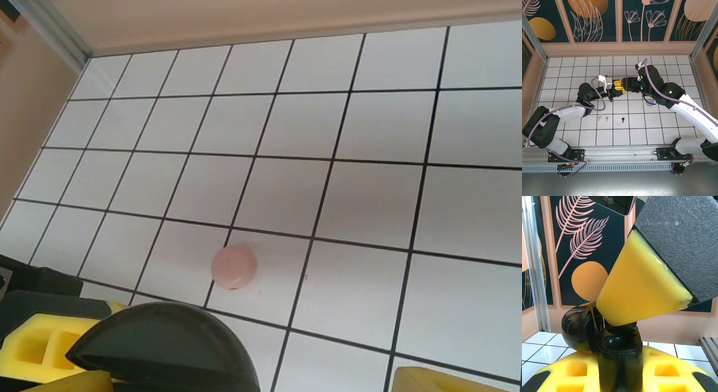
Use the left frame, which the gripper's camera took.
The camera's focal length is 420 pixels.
Input: Which direction and how far sideways to align the fingertips with the charging case near [171, 385]?
Output: left: 1.9 cm
Input: How long is a straight line from the fingertips to the small round case near [233, 265]?
Output: 36.1 cm
